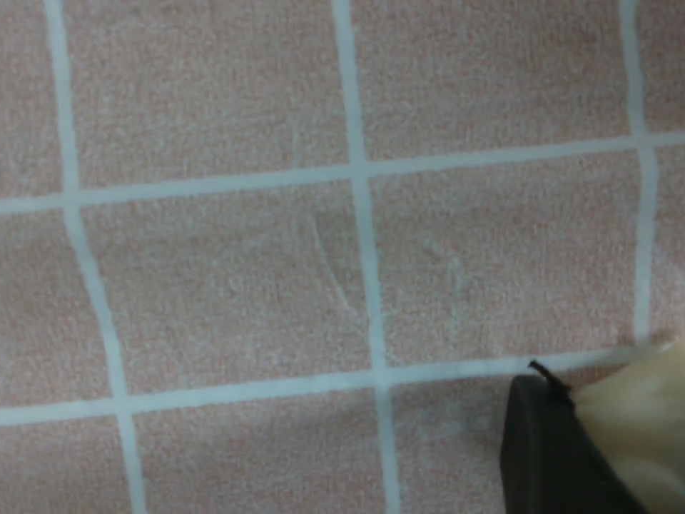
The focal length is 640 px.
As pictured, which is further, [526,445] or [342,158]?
[342,158]

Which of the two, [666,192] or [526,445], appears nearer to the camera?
[526,445]

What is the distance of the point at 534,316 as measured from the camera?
12.4 centimetres

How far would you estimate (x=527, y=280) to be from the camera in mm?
123

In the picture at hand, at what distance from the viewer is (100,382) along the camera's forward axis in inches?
5.02

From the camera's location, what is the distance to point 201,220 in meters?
0.122

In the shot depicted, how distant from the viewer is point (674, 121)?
4.64 inches

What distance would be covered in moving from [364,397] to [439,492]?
2.6 centimetres

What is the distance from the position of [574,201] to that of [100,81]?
90 millimetres

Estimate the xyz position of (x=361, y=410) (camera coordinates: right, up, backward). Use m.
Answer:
(0.004, -0.031, -0.128)

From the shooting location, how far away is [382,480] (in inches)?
5.12

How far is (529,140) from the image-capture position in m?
0.119

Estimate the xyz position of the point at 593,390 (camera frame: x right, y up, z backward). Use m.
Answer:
(0.047, -0.025, -0.120)

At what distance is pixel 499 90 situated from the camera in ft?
0.385

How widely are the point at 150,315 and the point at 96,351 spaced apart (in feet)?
0.042

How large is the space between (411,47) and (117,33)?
0.053 meters

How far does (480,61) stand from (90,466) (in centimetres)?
10.9

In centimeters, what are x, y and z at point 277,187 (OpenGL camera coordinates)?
(-1.2, 1.3, -12.1)

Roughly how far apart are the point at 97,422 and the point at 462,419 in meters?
0.072

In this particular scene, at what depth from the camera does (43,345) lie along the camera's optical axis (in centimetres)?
12.7
